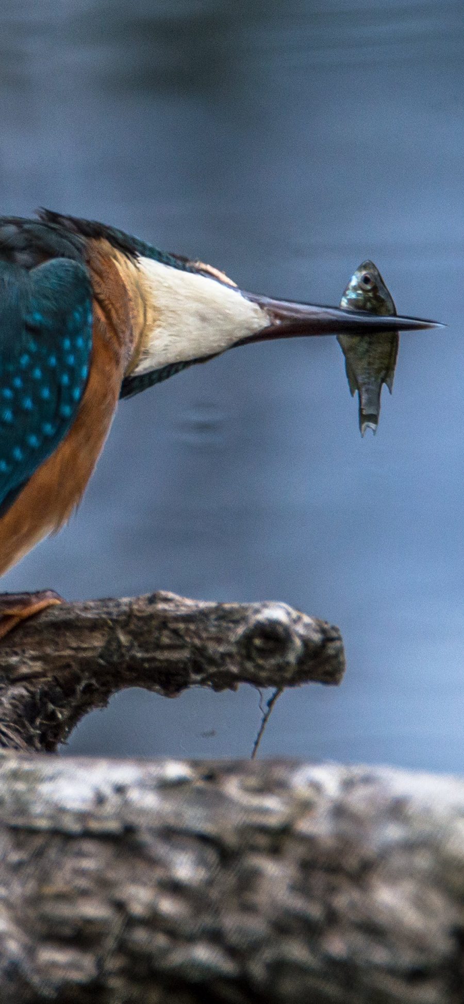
the fish measured length (cm) = 3.9
object length the thin twig (cm) = 1.4
the fish span across (cm) = 1.4
